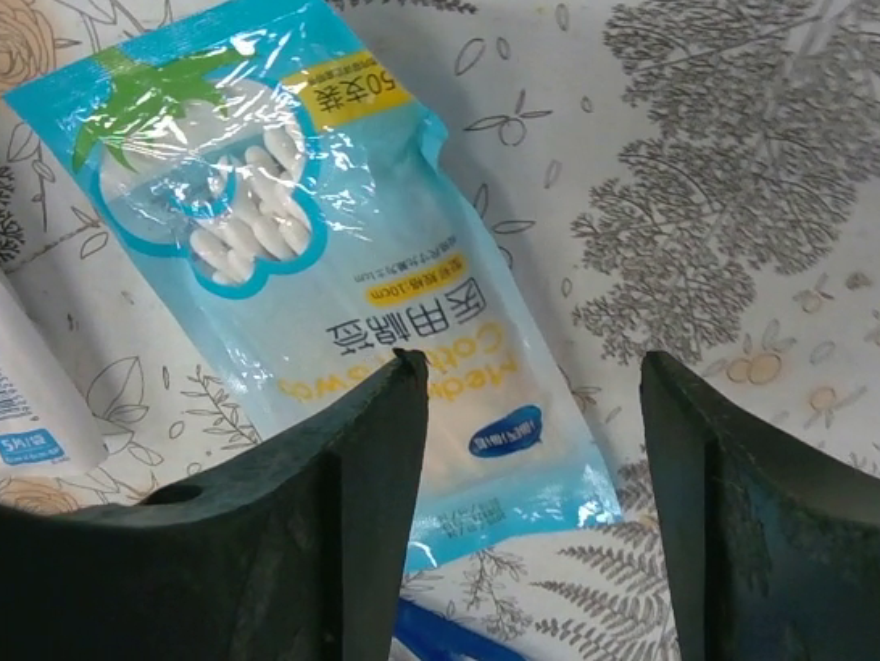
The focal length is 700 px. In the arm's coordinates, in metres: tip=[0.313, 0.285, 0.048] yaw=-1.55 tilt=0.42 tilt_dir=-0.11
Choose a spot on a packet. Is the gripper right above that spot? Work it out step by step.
Packet: pixel (242, 141)
Where the gripper would land: (524, 272)
Gap right in the image ~ -0.064 m
Gap up in the image ~ 0.042 m
Image right, in the arm's axes = (cos(yaw), sin(yaw)) = (cos(-1.55), sin(-1.55)) = (0.021, -1.000)
Image up, in the arm's axes = (-sin(yaw), cos(yaw)) = (1.000, 0.021)
Move = gap right * image right + gap up * image up = -0.064 * (0.021, -1.000) + 0.042 * (1.000, 0.021) = (0.041, 0.065) m
Target = tip + move = (0.313, 0.285) + (0.041, 0.065) = (0.354, 0.350) m
Length of the move = sqrt(0.041**2 + 0.065**2) = 0.077 m
Lined up (within 0.02 m)? 0.077 >= 0.02, so no
